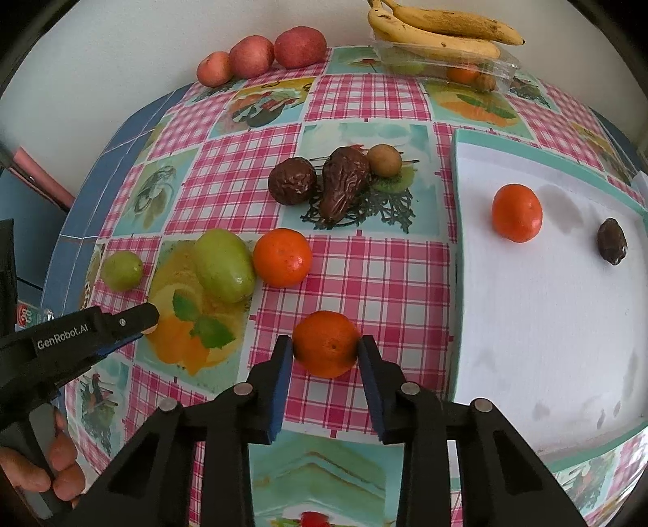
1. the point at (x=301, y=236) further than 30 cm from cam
no
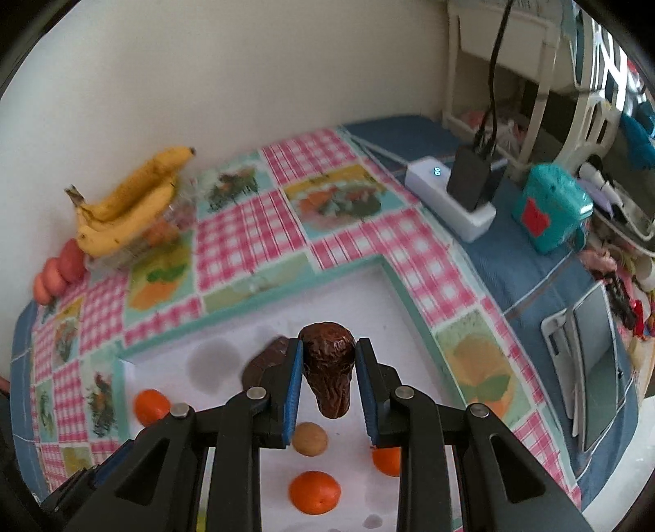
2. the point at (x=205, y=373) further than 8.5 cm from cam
yes
